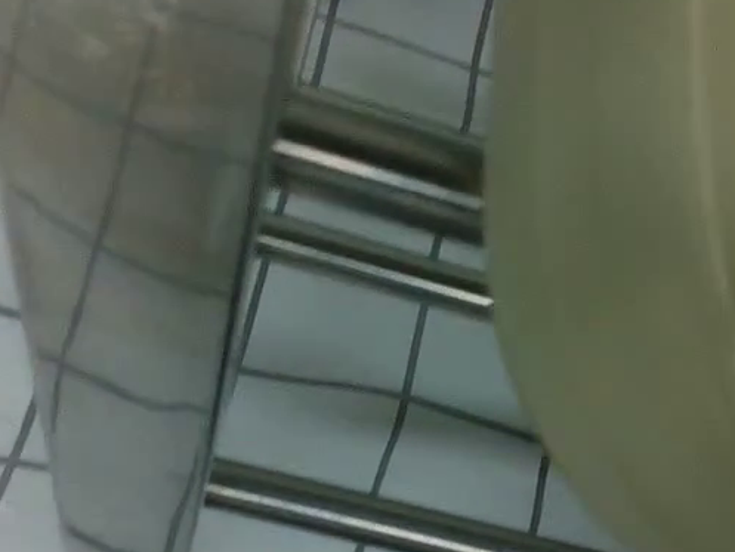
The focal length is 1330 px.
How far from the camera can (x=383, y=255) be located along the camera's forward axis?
14.85 inches

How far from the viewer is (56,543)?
0.35 metres

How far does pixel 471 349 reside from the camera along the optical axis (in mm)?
391

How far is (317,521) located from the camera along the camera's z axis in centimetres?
35.6

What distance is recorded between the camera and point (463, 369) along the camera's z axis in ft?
1.27

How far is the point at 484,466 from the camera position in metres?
0.38

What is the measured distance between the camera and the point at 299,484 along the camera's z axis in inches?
14.08

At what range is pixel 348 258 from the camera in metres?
0.38

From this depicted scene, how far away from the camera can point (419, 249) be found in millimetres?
400
